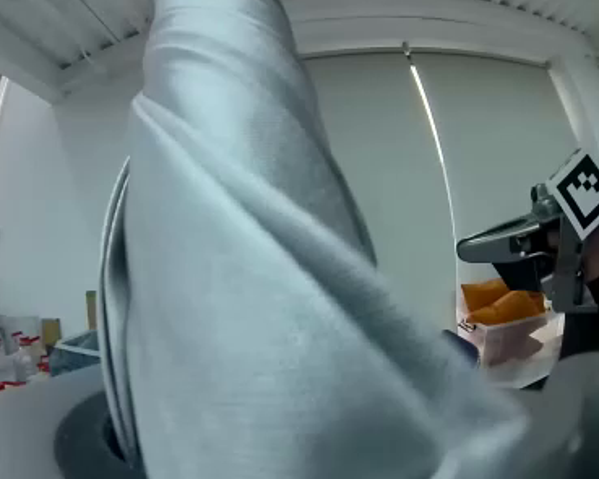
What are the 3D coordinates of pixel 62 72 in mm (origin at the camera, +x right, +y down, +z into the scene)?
(-1979, -1512, 1199)

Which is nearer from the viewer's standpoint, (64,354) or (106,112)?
(64,354)

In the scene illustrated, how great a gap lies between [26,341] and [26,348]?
6.5 centimetres

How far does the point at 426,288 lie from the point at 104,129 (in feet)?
8.096

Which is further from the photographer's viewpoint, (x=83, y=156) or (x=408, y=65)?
(x=408, y=65)

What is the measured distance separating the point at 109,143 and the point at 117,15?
3.314 ft

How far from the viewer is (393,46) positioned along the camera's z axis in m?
1.566

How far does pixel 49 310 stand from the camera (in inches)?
47.55

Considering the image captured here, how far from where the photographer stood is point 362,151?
1.553 metres

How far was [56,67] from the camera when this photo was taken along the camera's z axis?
44.02 inches

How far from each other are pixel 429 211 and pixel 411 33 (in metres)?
1.372

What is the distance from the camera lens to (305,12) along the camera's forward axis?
4.478 ft

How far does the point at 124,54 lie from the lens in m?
1.264

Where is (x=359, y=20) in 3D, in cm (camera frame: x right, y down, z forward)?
(54.6, -157.2, 146.4)

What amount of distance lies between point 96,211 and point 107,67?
1.228m

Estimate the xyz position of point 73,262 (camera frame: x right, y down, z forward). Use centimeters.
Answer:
(-155.5, 19.3, 124.4)

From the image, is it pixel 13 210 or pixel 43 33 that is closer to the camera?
pixel 43 33

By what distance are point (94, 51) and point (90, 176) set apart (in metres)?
1.147

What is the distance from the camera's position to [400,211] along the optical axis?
1.545m

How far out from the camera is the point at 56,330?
118.9 cm

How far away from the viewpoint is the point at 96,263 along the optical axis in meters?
1.255
